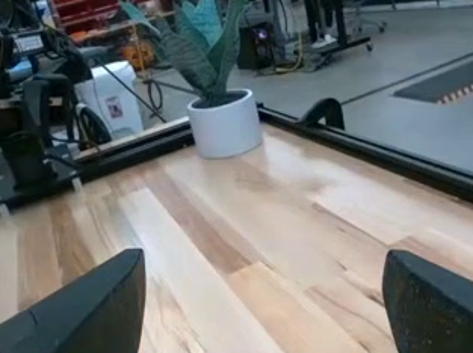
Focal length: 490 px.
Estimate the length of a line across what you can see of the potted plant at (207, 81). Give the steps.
True span: about 23.2 cm
Opposite edges: (190, 4), (224, 157)
Apparent span = sqrt((224 - 190)^2 + (157 - 4)^2) = 157 px
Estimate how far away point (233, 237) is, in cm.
48.5
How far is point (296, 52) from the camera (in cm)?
579.8
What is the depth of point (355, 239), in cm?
43.1
